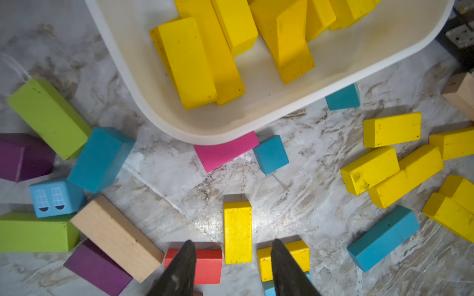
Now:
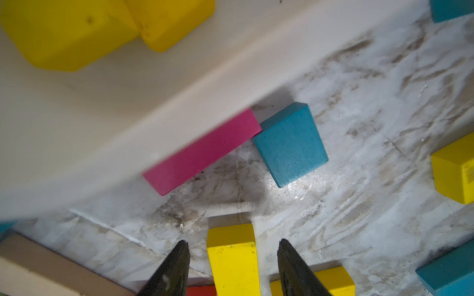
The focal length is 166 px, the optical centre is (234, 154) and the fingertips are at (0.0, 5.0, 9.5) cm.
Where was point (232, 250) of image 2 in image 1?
[238, 212]
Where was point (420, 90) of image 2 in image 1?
[329, 137]
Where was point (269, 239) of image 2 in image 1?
[259, 214]
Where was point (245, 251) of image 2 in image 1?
[245, 213]
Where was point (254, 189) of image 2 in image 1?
[251, 179]
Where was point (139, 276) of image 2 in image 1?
[171, 237]
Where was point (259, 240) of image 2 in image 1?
[253, 213]
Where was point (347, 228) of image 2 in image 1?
[303, 211]
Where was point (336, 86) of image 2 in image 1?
[292, 130]
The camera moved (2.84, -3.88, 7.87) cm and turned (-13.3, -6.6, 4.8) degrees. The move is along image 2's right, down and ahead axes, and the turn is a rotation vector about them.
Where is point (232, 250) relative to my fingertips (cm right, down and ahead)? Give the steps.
Same point in image 1: (238, 212)
Lens distortion: small
With the camera's turn undone = (238, 212) rotated by (13.3, 6.6, -4.8) degrees = (260, 170)
Parallax in y = 170 - 250 = -80 px
Pixels from centre = 170 - 154 = 16 px
Depth = (focal length × move down - pixels from centre × move ahead) / parallax = (166 × (-3.88) - 16 × 7.87) / (-80) = (-644.08 - 125.92) / (-80) = -770 / (-80) = 9.6 cm
Right of the camera ≈ -0.1 cm
Down from the camera ≈ 5.2 cm
Offset = (right, down, depth) - fingertips = (-0.1, 5.2, 9.6) - (0.0, 5.0, 9.5) = (-0.1, 0.2, 0.1) cm
Between the fingers? yes
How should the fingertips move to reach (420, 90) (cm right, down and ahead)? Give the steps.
Same point in image 1: (329, 137)
Lens distortion: small
With the camera's turn undone = (329, 137) rotated by (13.3, 6.6, -4.8) degrees = (360, 83)
Parallax in x = 360 - 420 = -60 px
Pixels from centre = 360 - 234 = 126 px
Depth = (focal length × move right - pixels from centre × move ahead) / parallax = (166 × 2.84 - 126 × 7.87) / (-60) = (471.44 - 991.62) / (-60) = -520.18 / (-60) = 8.7 cm
Right of the camera ≈ 9.7 cm
Down from the camera ≈ -3.1 cm
Offset = (right, down, depth) - fingertips = (9.7, -3.1, 8.7) - (0.0, 5.0, 9.5) = (9.7, -8.1, -0.8) cm
Between the fingers? no
